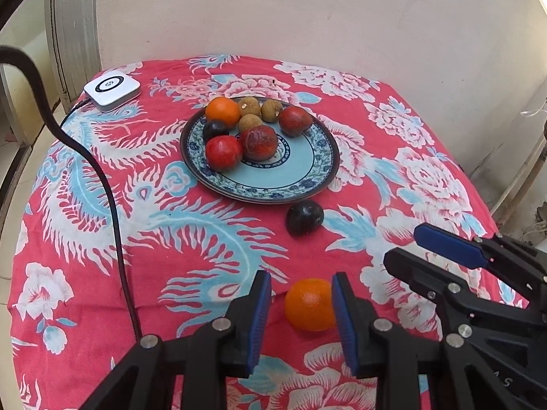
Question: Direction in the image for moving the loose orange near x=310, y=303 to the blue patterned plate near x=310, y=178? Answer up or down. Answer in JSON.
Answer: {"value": "up"}

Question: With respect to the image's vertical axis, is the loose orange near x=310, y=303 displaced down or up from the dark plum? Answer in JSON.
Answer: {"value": "down"}

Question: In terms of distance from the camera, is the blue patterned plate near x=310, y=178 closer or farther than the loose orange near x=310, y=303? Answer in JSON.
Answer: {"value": "farther"}

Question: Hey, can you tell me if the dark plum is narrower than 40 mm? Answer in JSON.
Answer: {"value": true}

